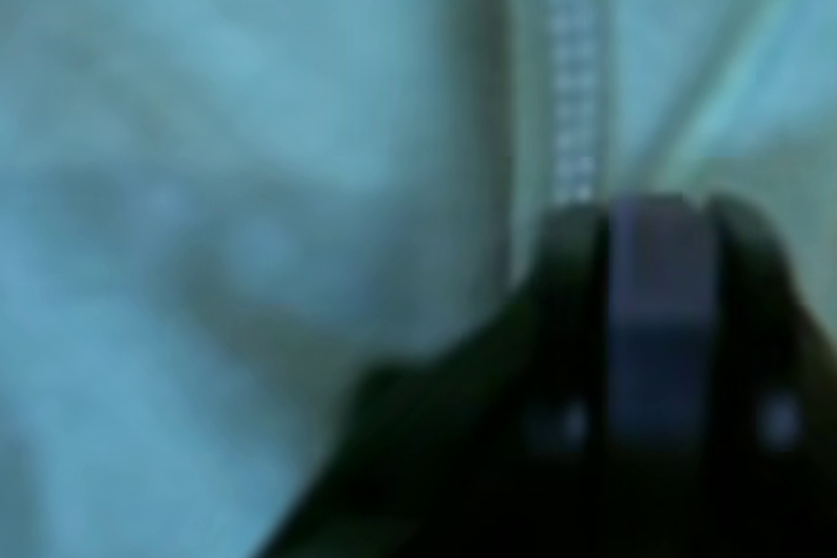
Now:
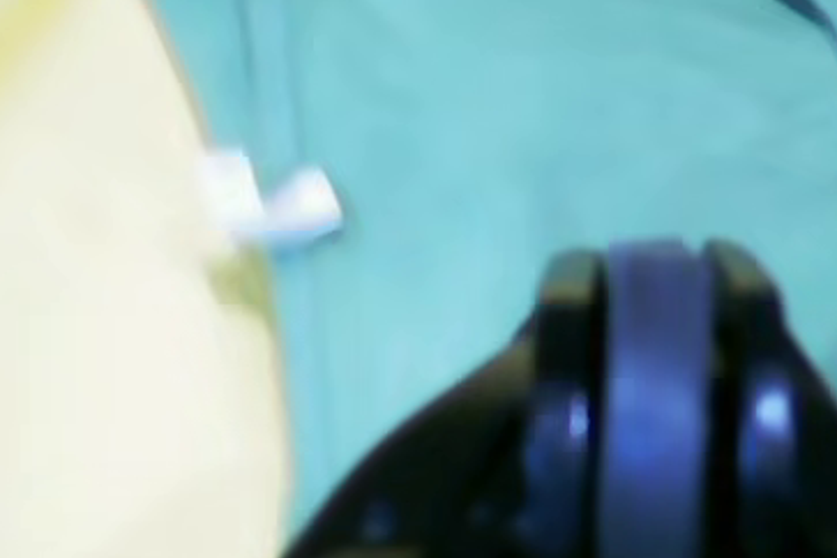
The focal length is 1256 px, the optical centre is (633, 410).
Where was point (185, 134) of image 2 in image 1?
out of view
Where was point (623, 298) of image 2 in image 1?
on the gripper
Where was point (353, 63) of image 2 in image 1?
out of view
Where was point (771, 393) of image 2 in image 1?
on the gripper
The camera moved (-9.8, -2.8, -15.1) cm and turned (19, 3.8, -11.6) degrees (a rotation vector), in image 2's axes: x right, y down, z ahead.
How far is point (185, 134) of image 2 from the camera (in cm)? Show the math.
Same point in image 1: out of view, so can't triangulate
Estimated depth ≈ 25.5 cm
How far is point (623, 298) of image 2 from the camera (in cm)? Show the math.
Same point in image 1: it moves with the camera, so can't triangulate
Estimated depth ≈ 10.2 cm
